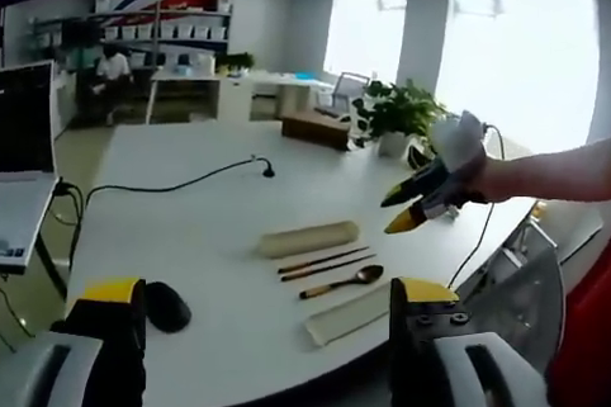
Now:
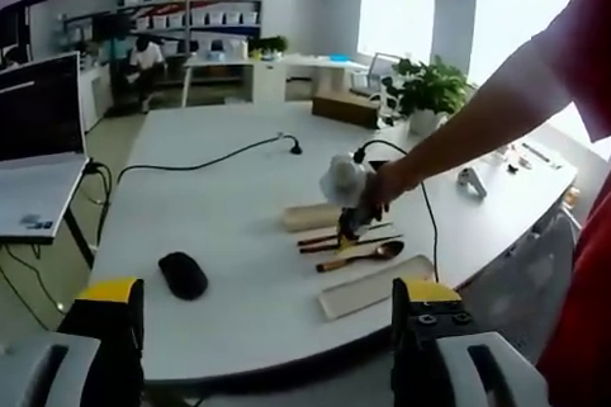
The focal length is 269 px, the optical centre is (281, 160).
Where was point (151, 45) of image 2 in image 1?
[118, 55]
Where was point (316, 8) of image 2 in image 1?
[284, 25]
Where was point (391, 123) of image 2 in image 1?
[361, 145]
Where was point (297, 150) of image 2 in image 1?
[270, 173]
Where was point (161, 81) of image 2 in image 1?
[126, 94]
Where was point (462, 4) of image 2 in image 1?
[431, 26]
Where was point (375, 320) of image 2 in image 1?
[365, 341]
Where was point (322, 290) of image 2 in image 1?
[308, 317]
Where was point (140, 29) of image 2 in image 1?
[108, 39]
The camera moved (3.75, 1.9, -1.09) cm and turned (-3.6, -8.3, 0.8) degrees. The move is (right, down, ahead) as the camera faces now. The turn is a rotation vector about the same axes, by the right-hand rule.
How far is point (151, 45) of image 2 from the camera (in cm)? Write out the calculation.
In image 1: (118, 55)
Lens distortion: too large to triangulate
Estimated depth ≈ 372.8 cm
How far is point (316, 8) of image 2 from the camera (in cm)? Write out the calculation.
In image 1: (284, 25)
Lens distortion: too large to triangulate
Estimated depth ≈ 523.1 cm
